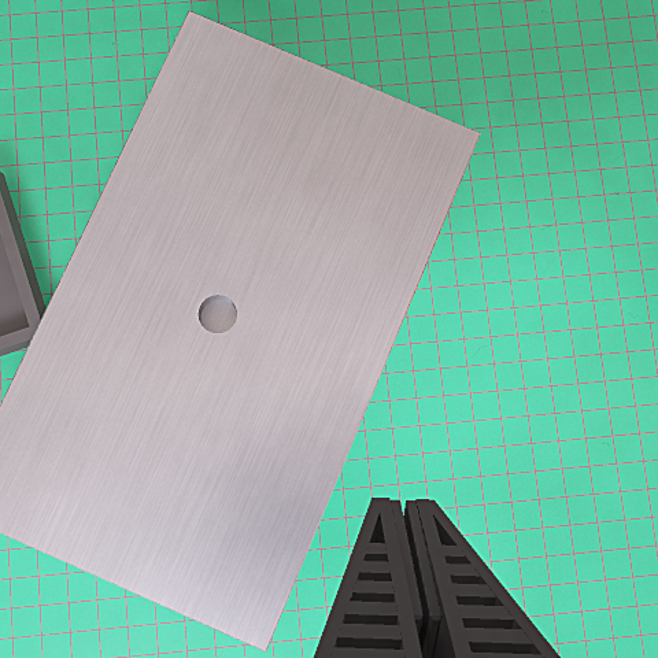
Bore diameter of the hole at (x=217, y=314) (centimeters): 1.2 centimeters
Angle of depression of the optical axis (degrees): 81°
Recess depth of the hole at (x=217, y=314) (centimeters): 1.0 centimeters
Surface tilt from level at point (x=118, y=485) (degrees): 0°
